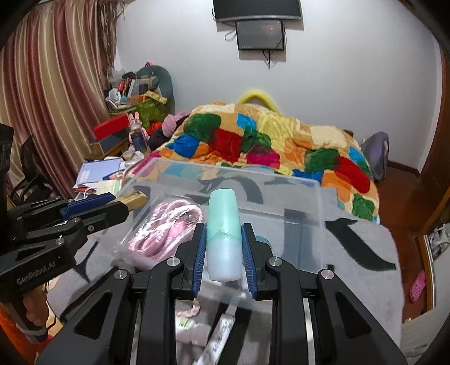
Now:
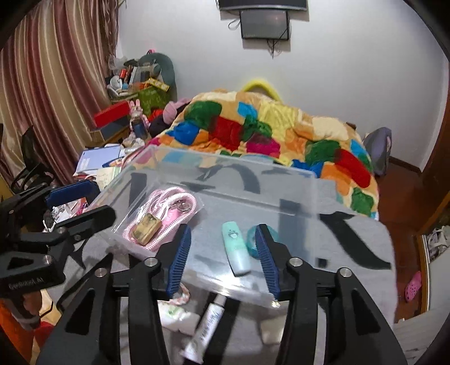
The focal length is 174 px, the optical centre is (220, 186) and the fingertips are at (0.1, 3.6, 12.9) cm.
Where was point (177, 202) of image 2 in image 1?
[184, 214]
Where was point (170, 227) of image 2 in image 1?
[177, 238]
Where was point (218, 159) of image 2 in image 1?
[220, 171]
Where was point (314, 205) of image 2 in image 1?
[318, 213]
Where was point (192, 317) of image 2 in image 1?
[204, 328]
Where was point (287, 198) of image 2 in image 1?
[291, 207]
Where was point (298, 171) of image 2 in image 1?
[300, 180]
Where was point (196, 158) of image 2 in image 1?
[197, 170]
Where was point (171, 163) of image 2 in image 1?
[172, 176]
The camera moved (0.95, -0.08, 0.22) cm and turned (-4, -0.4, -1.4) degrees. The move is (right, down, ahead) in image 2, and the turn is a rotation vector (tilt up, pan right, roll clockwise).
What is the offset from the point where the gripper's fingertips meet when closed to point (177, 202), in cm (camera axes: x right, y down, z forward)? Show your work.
In image 1: (184, 214)
Lens distortion: small
With the camera's turn undone = (184, 214) rotated by (4, 0.4, 1.4) degrees = (185, 201)
Disparity in x = 185 - 177 = 8 px, too small to triangulate
Depth ≈ 24.0 cm
Right of the camera = (x - centre x) · depth / focal length = (177 - 220) · 24.0 / 174 = -5.9 cm
Down from the camera = (y - centre y) · depth / focal length = (202 - 186) · 24.0 / 174 = 2.2 cm
Offset = (right, down, depth) - fingertips = (-5.9, 2.2, 24.0) - (0.1, 3.6, 12.9) = (-6.0, -1.4, 11.1) cm
If I closed now, would that point be between the fingertips? no
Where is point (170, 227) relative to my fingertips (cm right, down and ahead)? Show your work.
In image 1: (177, 238)
Lens distortion: small
With the camera's turn undone = (177, 238) rotated by (4, 0.4, 1.4) degrees = (178, 224)
Disparity in x = 178 - 170 = 8 px, too small to triangulate
Depth ≈ 20.6 cm
Right of the camera ≈ -6.3 cm
Down from the camera ≈ 5.0 cm
Offset = (right, down, depth) - fingertips = (-6.3, 5.0, 20.6) - (0.1, 3.6, 12.9) = (-6.4, 1.4, 7.7) cm
If I closed now, would that point be between the fingertips? no
